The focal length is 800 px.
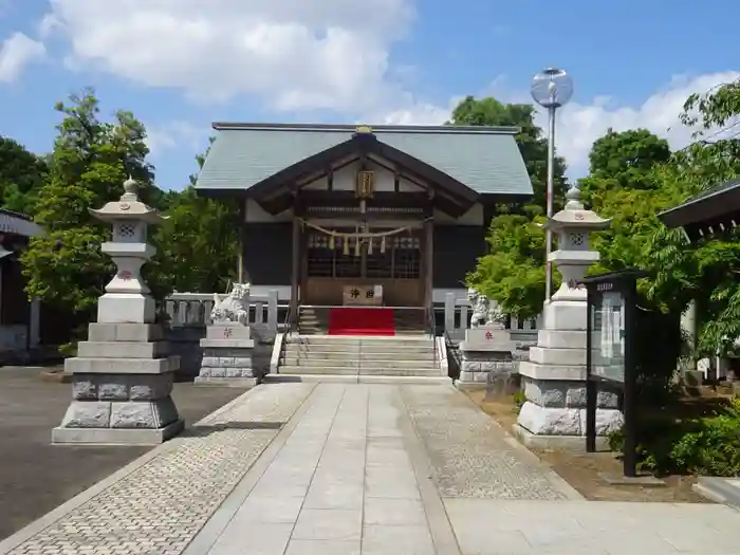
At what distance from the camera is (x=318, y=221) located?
27.4 meters

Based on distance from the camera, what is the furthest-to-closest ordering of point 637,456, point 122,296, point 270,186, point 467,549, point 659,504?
1. point 270,186
2. point 122,296
3. point 637,456
4. point 659,504
5. point 467,549

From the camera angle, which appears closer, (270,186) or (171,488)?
(171,488)

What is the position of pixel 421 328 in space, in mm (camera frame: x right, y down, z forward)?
(1700, 1683, 26594)

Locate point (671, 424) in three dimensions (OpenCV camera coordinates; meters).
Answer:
(3.72, 1.81, 9.88)

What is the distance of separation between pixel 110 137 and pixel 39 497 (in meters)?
17.0

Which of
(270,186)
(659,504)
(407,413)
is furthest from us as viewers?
(270,186)

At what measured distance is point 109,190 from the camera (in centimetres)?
2188

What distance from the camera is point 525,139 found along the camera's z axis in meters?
46.8

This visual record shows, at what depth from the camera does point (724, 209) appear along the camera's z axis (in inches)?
311

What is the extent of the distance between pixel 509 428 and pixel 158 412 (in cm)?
574

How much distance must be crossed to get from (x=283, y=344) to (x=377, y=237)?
5417 millimetres

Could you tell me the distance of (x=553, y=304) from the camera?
1155 cm

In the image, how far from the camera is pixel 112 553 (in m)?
5.92

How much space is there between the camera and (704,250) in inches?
476

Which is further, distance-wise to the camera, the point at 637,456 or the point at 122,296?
the point at 122,296

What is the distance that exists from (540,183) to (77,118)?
24.5m

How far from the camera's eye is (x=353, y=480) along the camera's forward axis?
8742mm

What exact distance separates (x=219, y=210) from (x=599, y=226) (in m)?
27.1

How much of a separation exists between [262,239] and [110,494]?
20.7m

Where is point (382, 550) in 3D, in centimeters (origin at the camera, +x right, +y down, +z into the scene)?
(9, 209, 614)

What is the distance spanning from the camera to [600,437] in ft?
36.6

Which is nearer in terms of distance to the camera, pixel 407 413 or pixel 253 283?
pixel 407 413
